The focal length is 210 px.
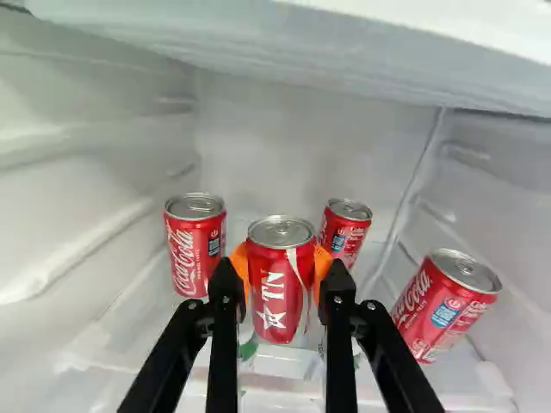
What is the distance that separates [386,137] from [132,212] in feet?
1.181

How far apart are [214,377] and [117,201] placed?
0.622 ft

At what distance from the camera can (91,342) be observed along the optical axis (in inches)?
6.76

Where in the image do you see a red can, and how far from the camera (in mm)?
(280,297), 161 mm

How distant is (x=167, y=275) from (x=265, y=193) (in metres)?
0.201

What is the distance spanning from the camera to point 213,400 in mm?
78

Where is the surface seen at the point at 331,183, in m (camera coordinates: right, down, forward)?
(0.085, -0.056, 0.362)

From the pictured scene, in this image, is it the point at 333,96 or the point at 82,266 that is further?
the point at 333,96

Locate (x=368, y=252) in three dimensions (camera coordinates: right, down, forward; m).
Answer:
(0.170, 0.074, 0.411)

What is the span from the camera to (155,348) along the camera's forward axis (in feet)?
0.320

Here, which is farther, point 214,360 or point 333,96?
point 333,96

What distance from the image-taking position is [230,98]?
31.3cm

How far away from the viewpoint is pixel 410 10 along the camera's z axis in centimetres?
6.0

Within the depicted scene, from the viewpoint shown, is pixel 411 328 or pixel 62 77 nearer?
pixel 62 77

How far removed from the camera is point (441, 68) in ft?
0.301

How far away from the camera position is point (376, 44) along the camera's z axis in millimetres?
80

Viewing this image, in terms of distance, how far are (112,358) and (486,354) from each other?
0.358 meters

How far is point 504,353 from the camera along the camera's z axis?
191mm
